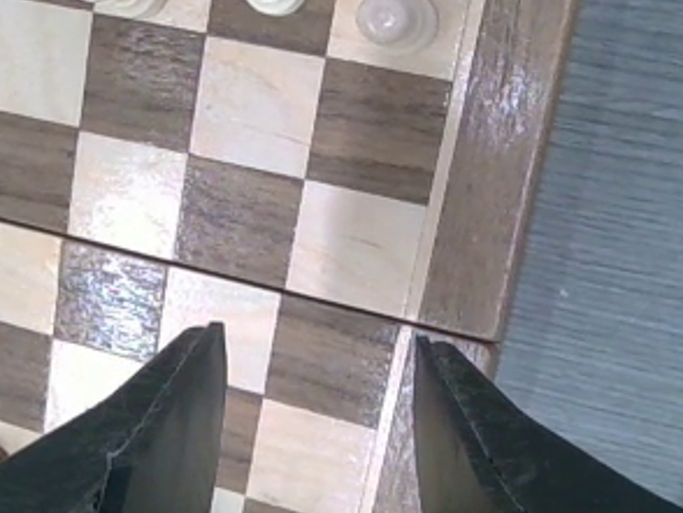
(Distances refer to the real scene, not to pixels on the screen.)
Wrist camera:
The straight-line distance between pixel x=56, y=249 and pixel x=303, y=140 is 74 mm.
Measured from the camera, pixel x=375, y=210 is 218 mm away.
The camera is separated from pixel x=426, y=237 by 217 mm.
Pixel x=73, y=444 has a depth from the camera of 95 mm.
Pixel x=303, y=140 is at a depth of 219 mm.
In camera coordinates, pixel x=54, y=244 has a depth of 240 mm.
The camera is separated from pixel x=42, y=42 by 229 mm.
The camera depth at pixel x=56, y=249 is 240 mm.
